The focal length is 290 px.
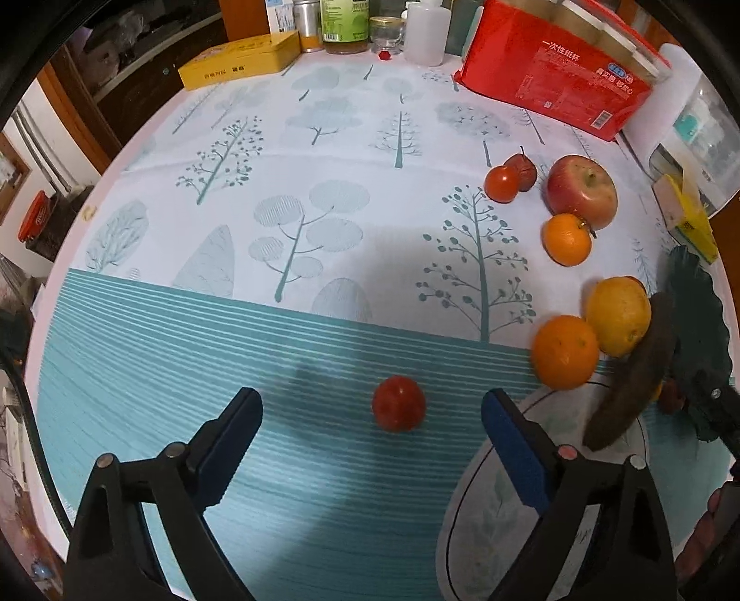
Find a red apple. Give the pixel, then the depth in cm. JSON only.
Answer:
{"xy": [582, 192], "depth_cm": 15.3}

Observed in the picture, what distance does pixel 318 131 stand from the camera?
22.4cm

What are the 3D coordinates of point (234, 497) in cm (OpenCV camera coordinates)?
(-7.8, 10.7, 12.7)

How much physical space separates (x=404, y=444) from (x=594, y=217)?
21.3 centimetres

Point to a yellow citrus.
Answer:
[617, 321]

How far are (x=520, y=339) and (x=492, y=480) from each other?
0.293 feet

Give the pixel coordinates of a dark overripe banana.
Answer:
[631, 377]

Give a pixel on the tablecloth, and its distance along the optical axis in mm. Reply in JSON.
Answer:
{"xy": [296, 249], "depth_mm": 180}

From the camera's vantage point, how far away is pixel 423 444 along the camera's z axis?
14.2 cm

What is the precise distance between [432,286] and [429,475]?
0.368 feet

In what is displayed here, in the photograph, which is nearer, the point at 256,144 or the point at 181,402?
the point at 181,402

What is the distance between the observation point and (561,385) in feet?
0.437

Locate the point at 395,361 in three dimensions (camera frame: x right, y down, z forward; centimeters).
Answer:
(1.5, 2.7, 15.7)

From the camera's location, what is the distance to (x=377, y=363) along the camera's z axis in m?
0.157

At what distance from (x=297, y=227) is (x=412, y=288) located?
0.089 m

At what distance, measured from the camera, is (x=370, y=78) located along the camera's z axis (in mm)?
269

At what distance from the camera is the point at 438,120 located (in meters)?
0.236

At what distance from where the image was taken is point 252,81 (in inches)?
10.82

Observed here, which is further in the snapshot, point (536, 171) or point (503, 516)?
point (536, 171)

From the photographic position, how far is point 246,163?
20.9cm

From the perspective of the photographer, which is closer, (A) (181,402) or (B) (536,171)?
(A) (181,402)

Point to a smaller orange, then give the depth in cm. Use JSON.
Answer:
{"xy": [566, 238], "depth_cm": 16.0}
